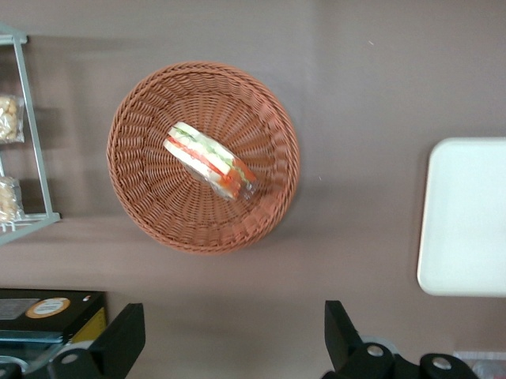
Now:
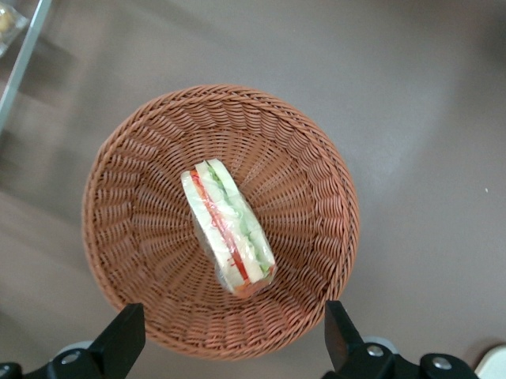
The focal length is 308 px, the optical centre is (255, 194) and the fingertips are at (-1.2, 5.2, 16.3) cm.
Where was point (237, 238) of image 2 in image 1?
[208, 156]
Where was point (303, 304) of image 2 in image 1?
[276, 196]
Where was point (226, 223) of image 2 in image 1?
[198, 152]
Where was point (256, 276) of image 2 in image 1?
[226, 169]
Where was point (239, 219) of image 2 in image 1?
[205, 146]
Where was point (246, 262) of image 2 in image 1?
[217, 165]
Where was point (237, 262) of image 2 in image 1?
[212, 168]
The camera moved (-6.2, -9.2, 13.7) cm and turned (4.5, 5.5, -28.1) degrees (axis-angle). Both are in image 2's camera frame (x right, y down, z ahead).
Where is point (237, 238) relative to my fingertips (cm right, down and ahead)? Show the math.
Match in image 1: (208, 156)
Lens distortion: small
Without the rotation = (208, 156) rotated by (-4.5, -5.5, 28.1) degrees = (197, 154)
Disparity in y = 154 - 238 = -84 px
Pixels from centre = 154 - 194 = -40 px
Depth = (focal length * move down - pixels from centre * move ahead) / disparity = (308 * (-9.2) - (-40) * 13.7) / (-84) = (-2833.6 - (-548)) / (-84) = -2285.6 / (-84) = 27.2 cm
Right of the camera = (x - centre x) * depth / focal length = (237 - 255) * 27.2 / 308 = -1.6 cm
Down from the camera = (y - centre y) * depth / focal length = (238 - 194) * 27.2 / 308 = 3.9 cm
Offset = (right, down, depth) - fingertips = (-1.6, 3.9, 27.2) - (-1.2, 5.2, 16.3) = (-0.4, -1.3, 10.9) cm
Would closing now pinch that exact spot? no
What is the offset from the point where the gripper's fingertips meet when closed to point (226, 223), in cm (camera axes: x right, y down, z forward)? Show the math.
Match in image 1: (198, 152)
Lens distortion: small
Without the rotation = (198, 152) rotated by (-4.5, -5.5, 28.1) degrees = (190, 146)
Disparity in y = 146 - 223 = -77 px
Pixels from centre = 146 - 194 = -48 px
Depth = (focal length * move down - pixels from centre * move ahead) / disparity = (308 * (-9.2) - (-48) * 13.7) / (-77) = (-2833.6 - (-657.6)) / (-77) = -2176 / (-77) = 28.3 cm
Right of the camera = (x - centre x) * depth / focal length = (226 - 255) * 28.3 / 308 = -2.7 cm
Down from the camera = (y - centre y) * depth / focal length = (223 - 194) * 28.3 / 308 = 2.7 cm
Offset = (right, down, depth) - fingertips = (-2.7, 2.7, 28.3) - (-1.2, 5.2, 16.3) = (-1.5, -2.5, 12.0) cm
Would closing now pinch that exact spot? no
